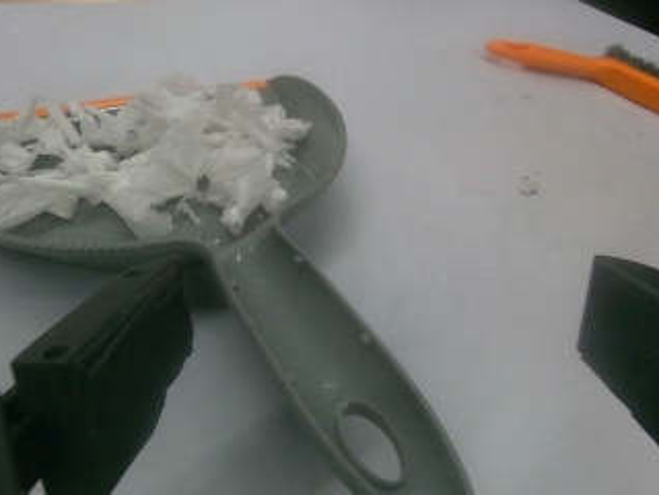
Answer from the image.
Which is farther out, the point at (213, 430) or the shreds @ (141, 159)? The shreds @ (141, 159).
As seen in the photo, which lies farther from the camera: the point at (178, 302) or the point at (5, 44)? The point at (5, 44).
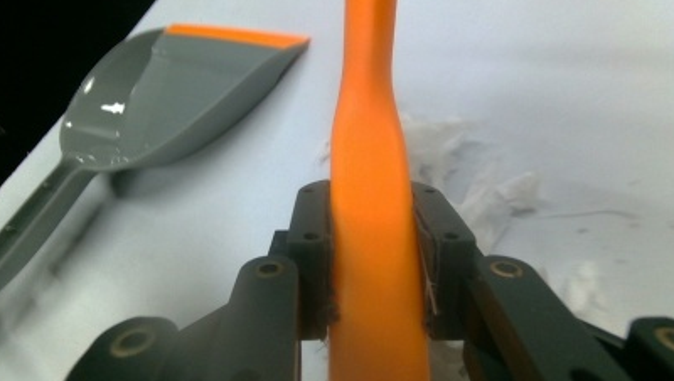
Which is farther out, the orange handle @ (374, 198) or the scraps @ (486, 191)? The scraps.
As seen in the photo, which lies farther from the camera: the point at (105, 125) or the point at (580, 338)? The point at (105, 125).
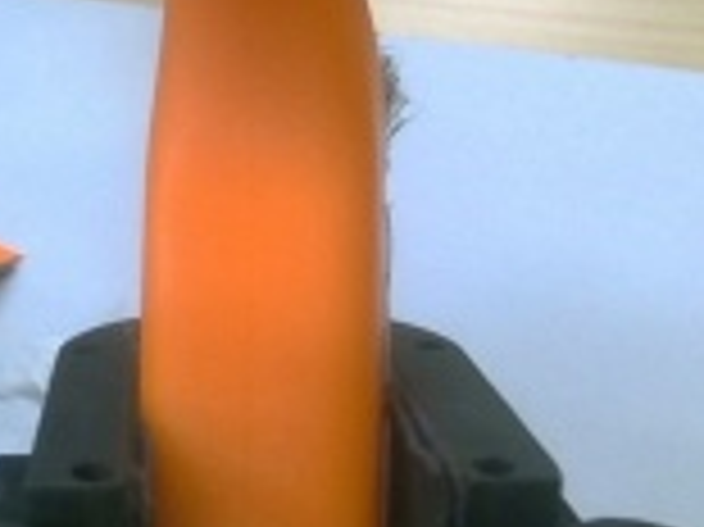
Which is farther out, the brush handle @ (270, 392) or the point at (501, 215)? The point at (501, 215).
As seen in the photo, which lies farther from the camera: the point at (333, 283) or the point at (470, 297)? The point at (470, 297).
